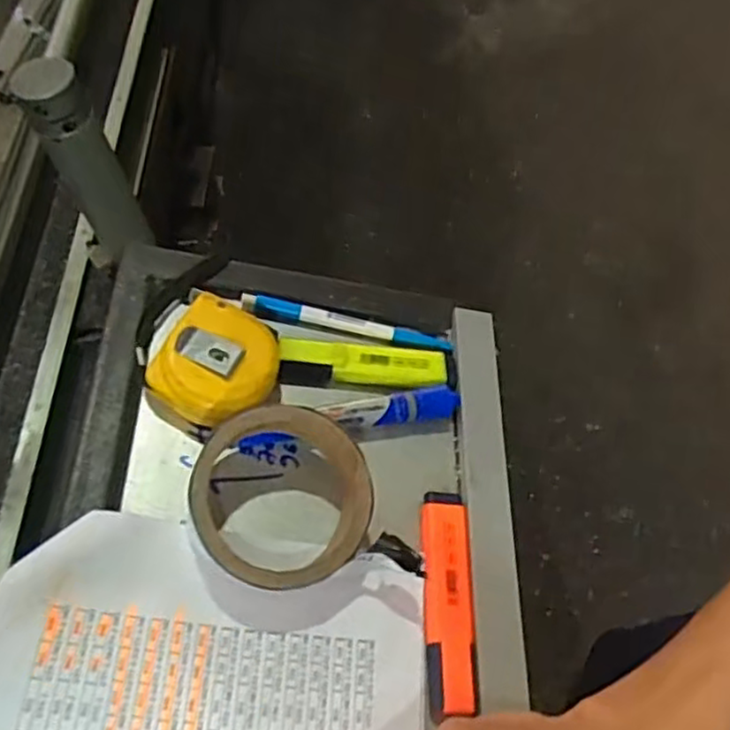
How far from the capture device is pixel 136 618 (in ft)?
1.097

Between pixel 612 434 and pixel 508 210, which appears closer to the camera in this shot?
pixel 612 434

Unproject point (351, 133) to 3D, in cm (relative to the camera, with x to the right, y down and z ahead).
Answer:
(-3.9, -65.4, 197.2)

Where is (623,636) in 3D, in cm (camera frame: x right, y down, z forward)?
(20.2, 21.2, 54.6)

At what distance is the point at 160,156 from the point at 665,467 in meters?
1.311

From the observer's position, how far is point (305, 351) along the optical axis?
422 mm

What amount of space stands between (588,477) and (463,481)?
106.3 cm

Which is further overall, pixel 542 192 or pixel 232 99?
pixel 542 192

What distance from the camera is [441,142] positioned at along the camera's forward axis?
1987 millimetres

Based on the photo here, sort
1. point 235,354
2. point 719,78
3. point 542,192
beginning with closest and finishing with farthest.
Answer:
point 235,354, point 719,78, point 542,192

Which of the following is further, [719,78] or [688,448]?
[719,78]

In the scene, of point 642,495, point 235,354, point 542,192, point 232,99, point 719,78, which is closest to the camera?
point 235,354

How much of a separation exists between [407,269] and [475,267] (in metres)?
0.164

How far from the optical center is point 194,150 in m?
1.708

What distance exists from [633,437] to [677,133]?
2.584 ft

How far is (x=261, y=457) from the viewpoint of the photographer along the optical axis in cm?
40.0

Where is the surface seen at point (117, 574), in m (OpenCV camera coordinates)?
(-0.119, 0.101, 0.337)

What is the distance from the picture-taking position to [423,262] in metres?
1.707

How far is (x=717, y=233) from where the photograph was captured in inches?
64.40

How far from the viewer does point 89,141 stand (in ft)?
2.479

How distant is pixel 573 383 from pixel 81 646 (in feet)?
4.339

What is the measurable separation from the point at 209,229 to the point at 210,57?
0.452 metres

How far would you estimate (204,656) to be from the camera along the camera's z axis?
1.117 ft
